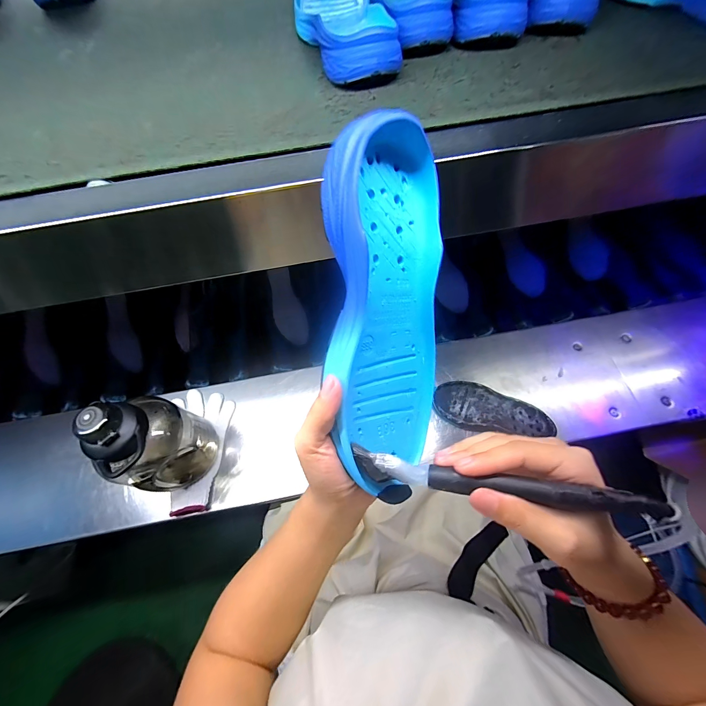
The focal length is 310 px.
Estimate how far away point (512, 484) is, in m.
0.184
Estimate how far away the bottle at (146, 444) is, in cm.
47.4
